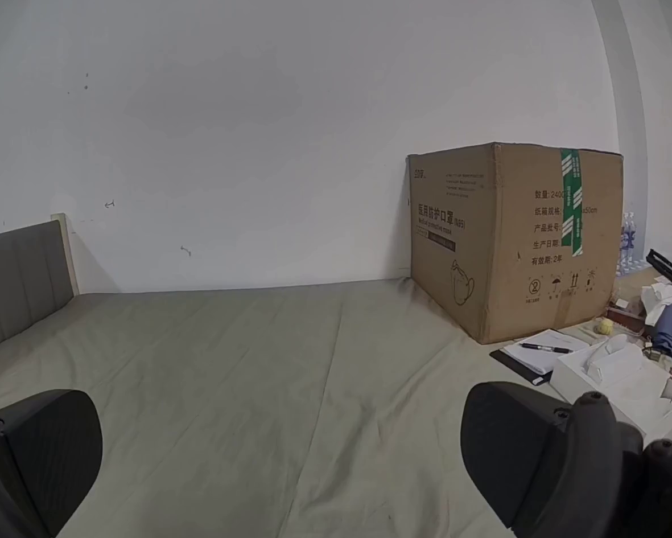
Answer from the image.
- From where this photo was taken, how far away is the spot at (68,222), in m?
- It's 1.097m away.
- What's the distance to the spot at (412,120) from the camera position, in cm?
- The camera is 120.0cm from the spot at (412,120).
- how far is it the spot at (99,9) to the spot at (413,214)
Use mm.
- Best guess: 1683mm.
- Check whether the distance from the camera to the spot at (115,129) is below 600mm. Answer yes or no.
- No
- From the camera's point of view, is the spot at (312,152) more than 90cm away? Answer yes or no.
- Yes
